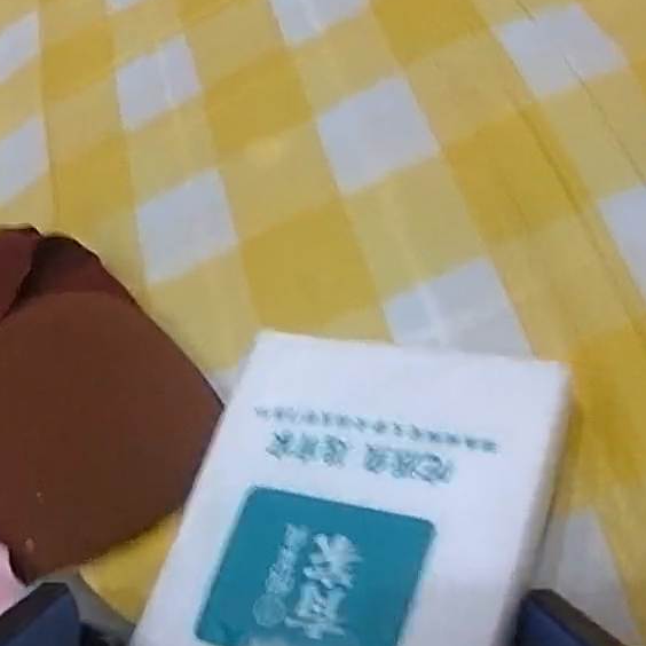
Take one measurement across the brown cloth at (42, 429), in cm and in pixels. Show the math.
True size ~ 8.8 cm
Edge pixels: (13, 564), (83, 247)
Size in pixels = sqrt((83 - 13)**2 + (564 - 247)**2) = 325 px
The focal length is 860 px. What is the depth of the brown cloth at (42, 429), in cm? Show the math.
Depth = focal length * true size / size in pixels = 860 * 8.8 / 325 = 23.3 cm
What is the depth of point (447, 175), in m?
0.203
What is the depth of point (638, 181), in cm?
18.2
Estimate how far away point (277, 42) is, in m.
0.243
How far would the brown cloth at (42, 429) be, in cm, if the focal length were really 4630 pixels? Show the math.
Depth = focal length * true size / size in pixels = 4630 * 8.8 / 325 = 125.4 cm
